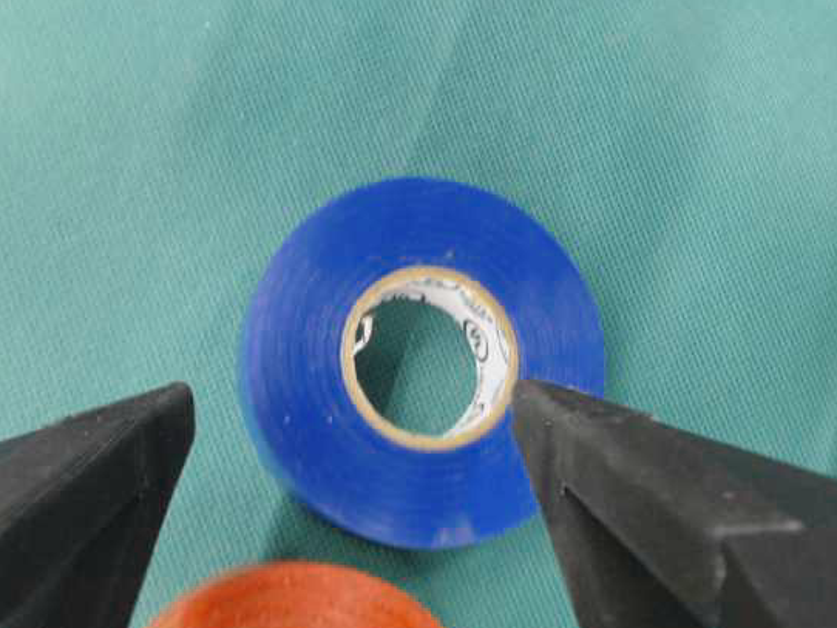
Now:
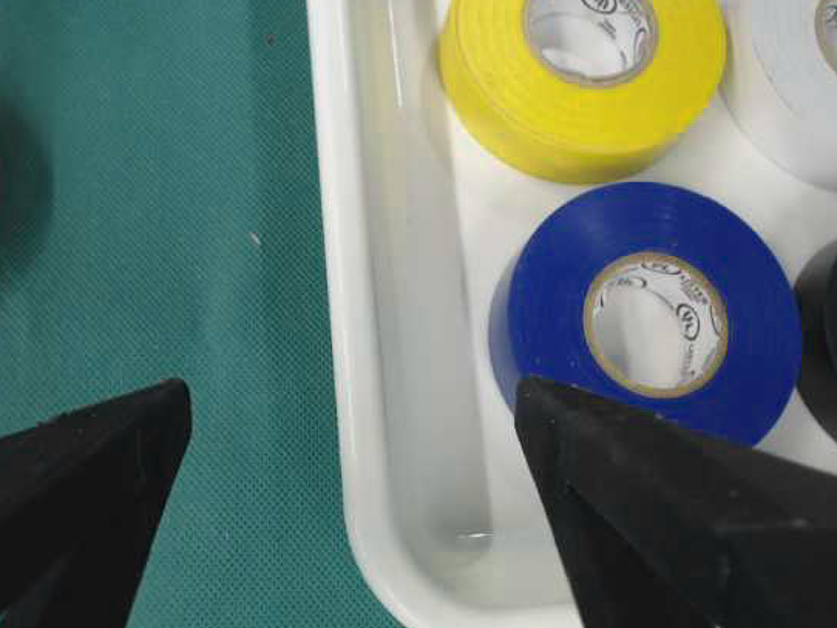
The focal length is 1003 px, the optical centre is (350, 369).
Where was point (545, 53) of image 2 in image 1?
out of view
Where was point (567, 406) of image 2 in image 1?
on the gripper
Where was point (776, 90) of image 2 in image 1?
out of view
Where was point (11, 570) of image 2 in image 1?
on the gripper
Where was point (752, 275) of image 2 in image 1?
out of view
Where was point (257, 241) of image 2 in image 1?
out of view
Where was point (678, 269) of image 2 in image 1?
out of view
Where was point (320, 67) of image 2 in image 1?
out of view
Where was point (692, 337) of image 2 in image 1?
out of view
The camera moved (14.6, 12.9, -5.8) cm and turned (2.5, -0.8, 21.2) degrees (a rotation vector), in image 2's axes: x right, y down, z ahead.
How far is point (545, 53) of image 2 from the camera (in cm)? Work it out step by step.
Same point in image 1: out of view, so can't triangulate
Estimated depth ≈ 28.0 cm
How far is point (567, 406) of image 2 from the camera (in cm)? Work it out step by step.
Same point in image 1: it moves with the camera, so can't triangulate
Estimated depth ≈ 13.2 cm
